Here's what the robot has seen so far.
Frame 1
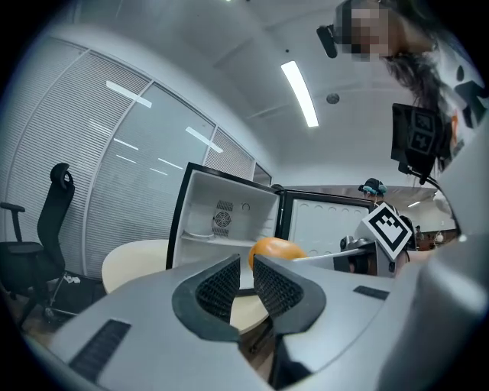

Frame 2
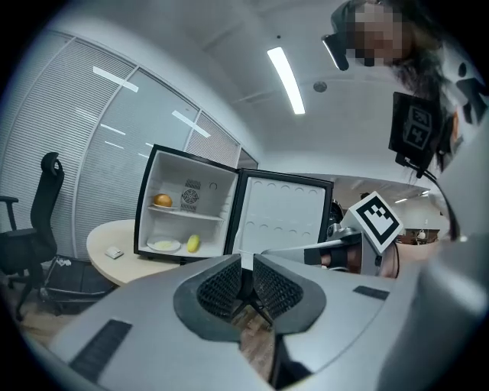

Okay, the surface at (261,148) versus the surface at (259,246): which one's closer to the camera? the surface at (259,246)
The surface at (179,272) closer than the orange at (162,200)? yes
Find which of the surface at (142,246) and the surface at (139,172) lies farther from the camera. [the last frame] the surface at (139,172)
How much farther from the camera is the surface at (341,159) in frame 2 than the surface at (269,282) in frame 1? 2.01 m
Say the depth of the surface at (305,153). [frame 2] approx. 2.52 m
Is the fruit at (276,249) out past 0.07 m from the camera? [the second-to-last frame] yes
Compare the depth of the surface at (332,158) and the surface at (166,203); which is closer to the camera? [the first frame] the surface at (166,203)
